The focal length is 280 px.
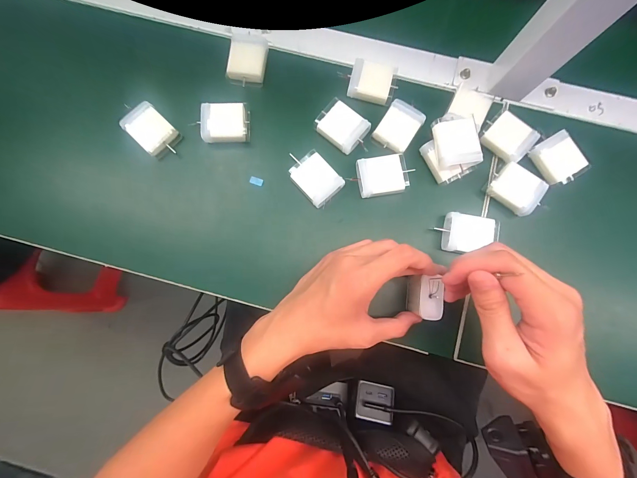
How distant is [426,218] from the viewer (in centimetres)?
31.6

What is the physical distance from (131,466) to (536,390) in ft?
1.108

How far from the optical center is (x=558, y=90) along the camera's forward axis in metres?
0.327

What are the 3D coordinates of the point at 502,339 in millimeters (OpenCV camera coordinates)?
(128, 69, 196)

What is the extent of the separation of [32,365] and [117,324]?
239 mm

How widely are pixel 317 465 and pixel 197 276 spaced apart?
0.248 meters

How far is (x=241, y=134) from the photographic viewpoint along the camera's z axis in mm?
314

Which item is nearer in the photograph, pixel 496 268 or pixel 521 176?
pixel 496 268

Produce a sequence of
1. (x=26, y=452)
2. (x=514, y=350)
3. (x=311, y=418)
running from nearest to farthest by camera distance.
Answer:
(x=514, y=350) → (x=311, y=418) → (x=26, y=452)

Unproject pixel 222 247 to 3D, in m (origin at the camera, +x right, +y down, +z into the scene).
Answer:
(-0.108, 0.010, 0.319)

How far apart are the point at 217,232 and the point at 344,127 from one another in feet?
0.601

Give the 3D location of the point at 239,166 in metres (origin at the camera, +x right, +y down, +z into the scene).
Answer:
(-0.090, -0.083, 0.324)

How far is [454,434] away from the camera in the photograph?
0.421m

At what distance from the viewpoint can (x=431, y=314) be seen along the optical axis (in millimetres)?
256

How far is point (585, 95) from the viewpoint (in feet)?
1.077

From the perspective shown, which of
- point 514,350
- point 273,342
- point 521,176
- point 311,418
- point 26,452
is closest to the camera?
point 514,350

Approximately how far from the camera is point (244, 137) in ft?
1.042

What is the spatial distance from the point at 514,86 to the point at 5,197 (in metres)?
0.594

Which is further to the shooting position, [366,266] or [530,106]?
[530,106]

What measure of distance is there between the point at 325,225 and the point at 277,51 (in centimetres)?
21.8

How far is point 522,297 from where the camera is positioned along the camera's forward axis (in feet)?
0.627

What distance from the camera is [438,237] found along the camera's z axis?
0.312 metres

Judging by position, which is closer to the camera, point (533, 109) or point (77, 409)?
point (533, 109)
